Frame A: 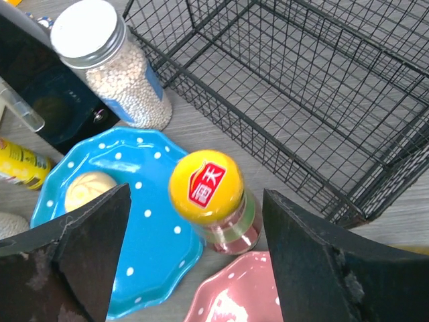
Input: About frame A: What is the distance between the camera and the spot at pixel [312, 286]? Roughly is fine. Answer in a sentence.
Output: The spot at pixel [312, 286] appears at a camera distance of 85 millimeters.
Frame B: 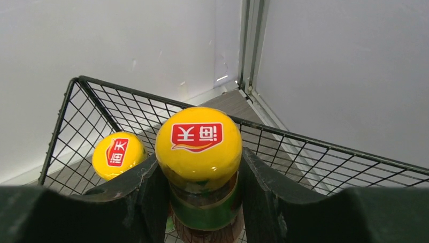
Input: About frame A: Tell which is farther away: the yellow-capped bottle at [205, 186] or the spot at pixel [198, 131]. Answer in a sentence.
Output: In terms of distance to the camera, between the yellow-capped bottle at [205, 186] and the spot at pixel [198, 131] the larger belongs to the spot at pixel [198, 131].
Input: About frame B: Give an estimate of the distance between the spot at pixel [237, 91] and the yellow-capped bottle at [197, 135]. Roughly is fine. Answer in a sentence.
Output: The segment joining the spot at pixel [237, 91] and the yellow-capped bottle at [197, 135] has a length of 388 millimeters.
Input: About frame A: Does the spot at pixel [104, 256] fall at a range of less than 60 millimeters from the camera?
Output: No
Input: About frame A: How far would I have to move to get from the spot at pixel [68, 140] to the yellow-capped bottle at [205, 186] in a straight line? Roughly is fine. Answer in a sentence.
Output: In the real scene, the spot at pixel [68, 140] and the yellow-capped bottle at [205, 186] are separated by 273 millimeters, point to point.
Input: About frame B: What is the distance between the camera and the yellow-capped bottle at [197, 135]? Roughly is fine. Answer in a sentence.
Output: The yellow-capped bottle at [197, 135] sits 91 millimeters from the camera.
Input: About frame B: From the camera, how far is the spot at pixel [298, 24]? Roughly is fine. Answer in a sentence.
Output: The z-distance from the camera to the spot at pixel [298, 24] is 314 millimeters.
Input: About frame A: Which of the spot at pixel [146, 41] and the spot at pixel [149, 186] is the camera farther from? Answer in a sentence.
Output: Checking the spot at pixel [146, 41] against the spot at pixel [149, 186], the farther from the camera turns out to be the spot at pixel [149, 186].
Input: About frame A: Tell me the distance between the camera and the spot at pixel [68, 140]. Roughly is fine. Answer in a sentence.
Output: Looking through the camera, the spot at pixel [68, 140] is about 331 millimeters away.
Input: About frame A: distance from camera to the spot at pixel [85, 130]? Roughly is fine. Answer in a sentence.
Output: The estimated depth of the spot at pixel [85, 130] from the camera is 335 millimeters.
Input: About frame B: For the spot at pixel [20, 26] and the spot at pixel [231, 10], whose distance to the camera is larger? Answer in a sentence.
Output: Comparing the spot at pixel [20, 26] with the spot at pixel [231, 10], the object at greater depth is the spot at pixel [231, 10].
